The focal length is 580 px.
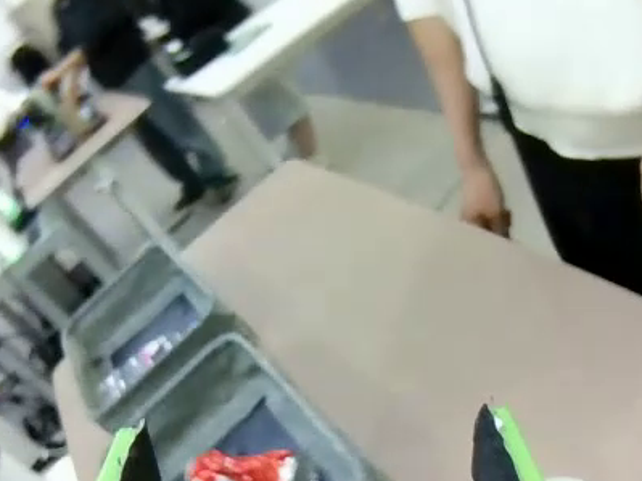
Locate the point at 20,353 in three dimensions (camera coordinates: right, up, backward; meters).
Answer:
(-1.290, -0.471, -2.271)

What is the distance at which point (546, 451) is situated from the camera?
1.452 ft

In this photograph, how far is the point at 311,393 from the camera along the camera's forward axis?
2.063 feet

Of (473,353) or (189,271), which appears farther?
(189,271)

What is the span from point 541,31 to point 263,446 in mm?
496

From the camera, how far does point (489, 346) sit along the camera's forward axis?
554 mm

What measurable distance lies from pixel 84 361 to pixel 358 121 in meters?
2.440

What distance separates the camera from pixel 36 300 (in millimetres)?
2128

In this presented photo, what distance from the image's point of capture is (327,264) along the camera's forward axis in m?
0.789

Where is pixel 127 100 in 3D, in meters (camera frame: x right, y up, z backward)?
(-0.798, 0.592, -2.327)

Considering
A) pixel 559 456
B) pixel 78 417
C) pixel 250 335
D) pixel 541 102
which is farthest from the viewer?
pixel 78 417

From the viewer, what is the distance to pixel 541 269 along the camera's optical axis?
59.2 cm

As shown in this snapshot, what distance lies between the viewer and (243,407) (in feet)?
2.117

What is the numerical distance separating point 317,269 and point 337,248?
0.041 meters

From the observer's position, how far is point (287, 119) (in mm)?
2740

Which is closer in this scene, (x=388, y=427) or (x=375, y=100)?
(x=388, y=427)

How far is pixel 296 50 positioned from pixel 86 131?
1.038 meters

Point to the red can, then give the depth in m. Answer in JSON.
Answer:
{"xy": [253, 478], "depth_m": 0.517}
